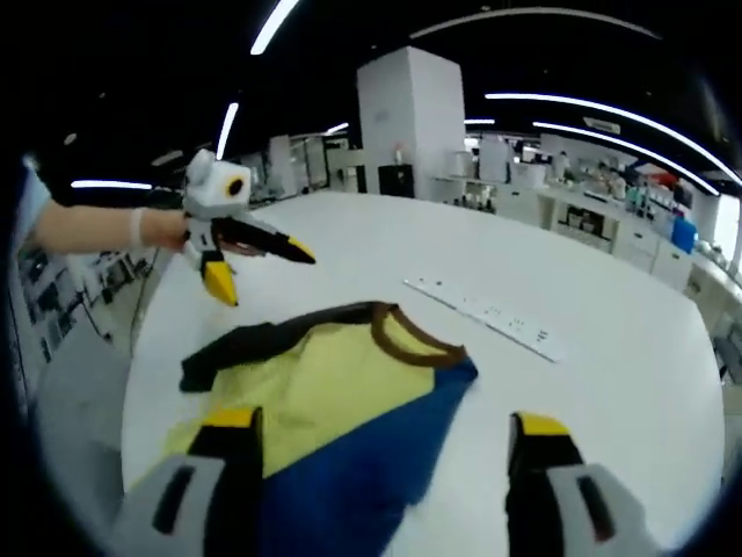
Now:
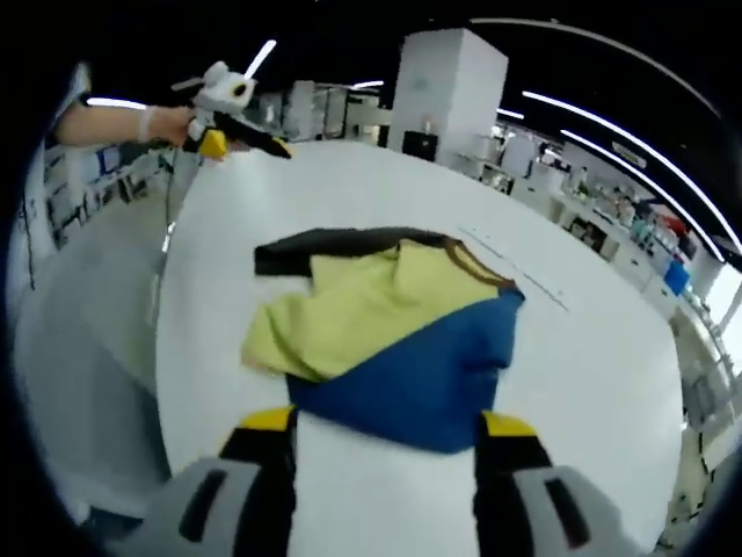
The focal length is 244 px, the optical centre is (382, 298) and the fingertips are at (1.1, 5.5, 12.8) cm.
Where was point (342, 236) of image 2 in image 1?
[254, 337]
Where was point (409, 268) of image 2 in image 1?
[311, 369]
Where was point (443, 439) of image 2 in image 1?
out of view
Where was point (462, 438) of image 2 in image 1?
out of view
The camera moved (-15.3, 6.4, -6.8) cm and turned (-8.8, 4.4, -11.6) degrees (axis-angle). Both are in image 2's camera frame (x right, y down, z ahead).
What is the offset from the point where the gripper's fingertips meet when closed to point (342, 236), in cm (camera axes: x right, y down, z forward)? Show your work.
Same point in image 1: (254, 337)
Lens distortion: too large to triangulate
Depth ≈ 34.0 cm
Right of the camera ≈ -5.8 cm
Down from the camera ≈ -8.9 cm
Offset = (right, down, depth) − fingertips = (-5.8, -8.9, 34.0) − (1.1, 5.5, 12.8) = (-6.9, -14.4, 21.2) cm
Would the fingertips close on that exact spot? no
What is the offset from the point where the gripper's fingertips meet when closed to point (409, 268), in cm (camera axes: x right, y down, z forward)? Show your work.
Same point in image 1: (311, 369)
Lens distortion: small
With the camera's turn undone = (311, 369) rotated by (8.8, -4.4, 11.6) degrees = (283, 314)
Parallax in x = 283 − 409 = -126 px
Pixels from centre = 283 − 382 = -99 px
Depth = (focal length × move right − pixels from centre × move ahead) / parallax = (244 × (-15.3) − (-99) × (-6.8)) / (-126) = (-3733.2 − 673.2) / (-126) = -4406.4 / (-126) = 35.0 cm
Right of the camera = (x − centre x) × depth / focal length = (409 − 382) × 35.0 / 244 = 3.9 cm
Down from the camera = (y − centre y) × depth / focal length = (268 − 298) × 35.0 / 244 = -4.3 cm
Offset = (right, down, depth) − fingertips = (3.9, -4.3, 35.0) − (1.1, 5.5, 12.8) = (2.8, -9.8, 22.2) cm
Would the fingertips close on that exact spot? no
